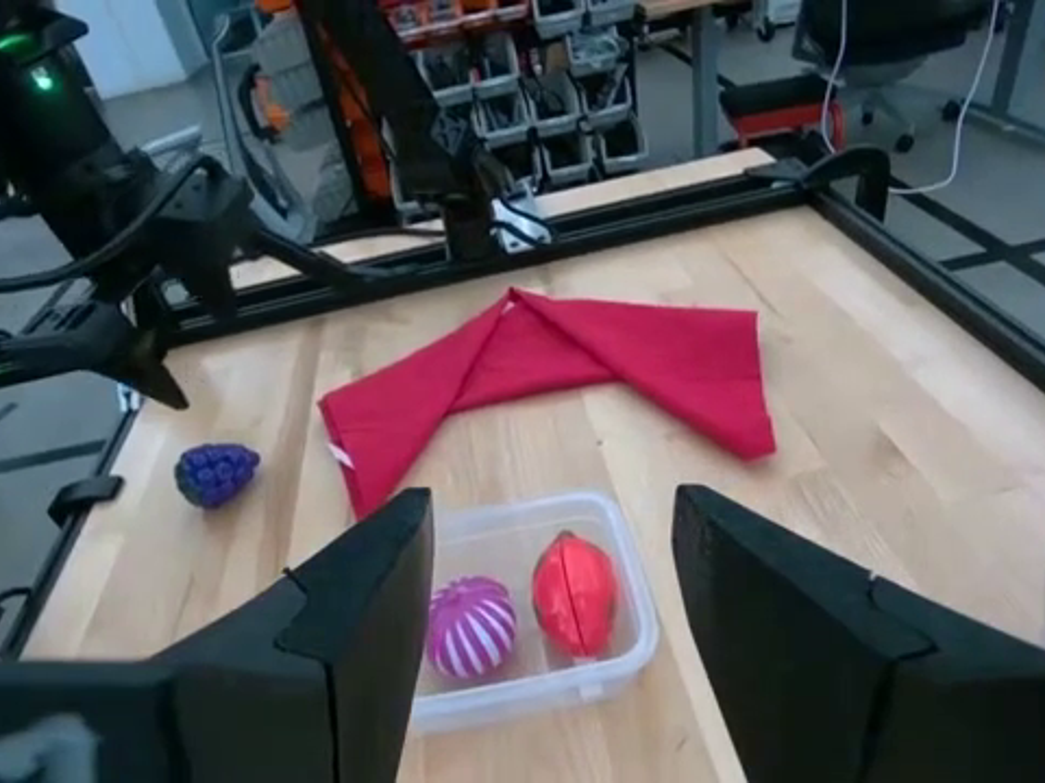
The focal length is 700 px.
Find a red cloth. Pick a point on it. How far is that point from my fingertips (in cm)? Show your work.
Where the fingertips would meet: at (552, 511), depth ≈ 10.9 cm
Red cloth: at (547, 344), depth ≈ 63.1 cm
Ahead = object depth - fingertip depth = 63.1 - 10.9 = 52.2 cm
Right of the fingertips ≈ 4.7 cm
Down from the fingertips ≈ -6.2 cm
Straight-line distance = √(ahead² + right² + down²) = √(52.2² + 4.7² + (-6.2)²) = 52.8 cm
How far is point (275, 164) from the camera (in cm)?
286.8
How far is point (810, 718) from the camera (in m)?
0.07
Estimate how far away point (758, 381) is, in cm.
53.2
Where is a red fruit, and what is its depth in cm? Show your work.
Pixel: (575, 577)
Edge pixels: (564, 652), (583, 540)
Apparent span = √((583 - 564)² + (652 - 540)²) = 114 px
Physical span ≈ 6.0 cm
Depth = focal length × physical span / apparent span = 700 × 6.0 / 114 = 36.8 cm
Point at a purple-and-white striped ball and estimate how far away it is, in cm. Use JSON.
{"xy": [469, 607], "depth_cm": 37.5}
